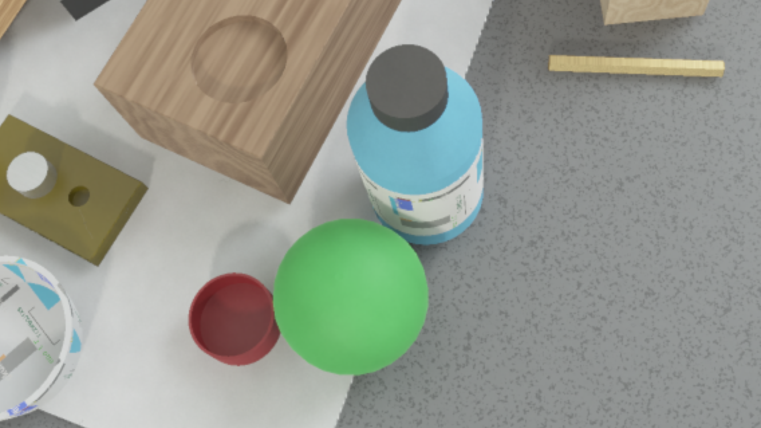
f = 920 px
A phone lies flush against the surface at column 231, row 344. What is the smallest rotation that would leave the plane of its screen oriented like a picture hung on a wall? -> 90 deg
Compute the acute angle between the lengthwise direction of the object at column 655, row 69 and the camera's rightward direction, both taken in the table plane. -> 5 deg
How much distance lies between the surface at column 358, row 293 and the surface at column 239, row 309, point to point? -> 8.9 centimeters
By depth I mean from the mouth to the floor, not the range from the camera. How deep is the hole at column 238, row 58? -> 0.6 centimeters
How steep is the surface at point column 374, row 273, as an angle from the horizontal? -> 24 deg
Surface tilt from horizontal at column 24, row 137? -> 0 deg
